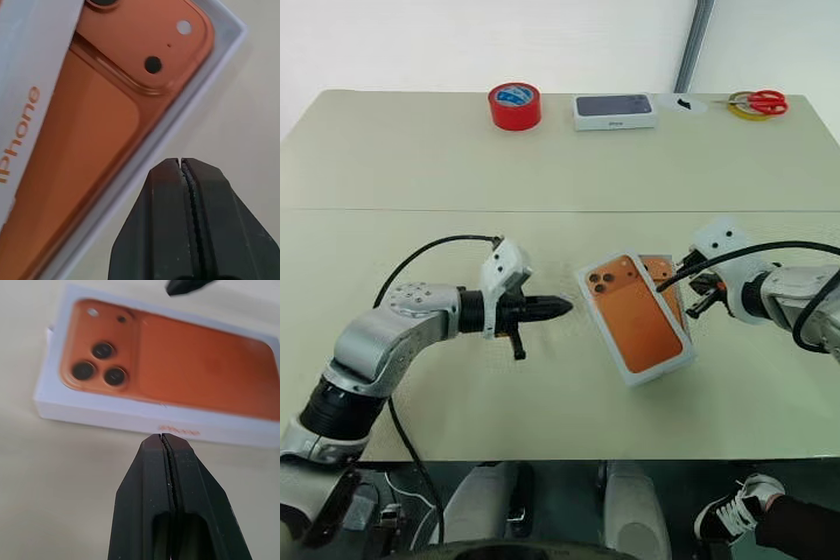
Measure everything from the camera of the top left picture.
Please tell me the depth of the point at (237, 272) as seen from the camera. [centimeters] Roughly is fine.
6 cm
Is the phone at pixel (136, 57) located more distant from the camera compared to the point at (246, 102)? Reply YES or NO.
NO
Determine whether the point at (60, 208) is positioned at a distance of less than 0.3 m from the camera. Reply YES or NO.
YES
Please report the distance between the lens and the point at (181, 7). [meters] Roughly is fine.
0.14 m
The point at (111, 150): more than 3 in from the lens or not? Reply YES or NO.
YES
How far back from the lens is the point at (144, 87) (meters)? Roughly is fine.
0.13 m
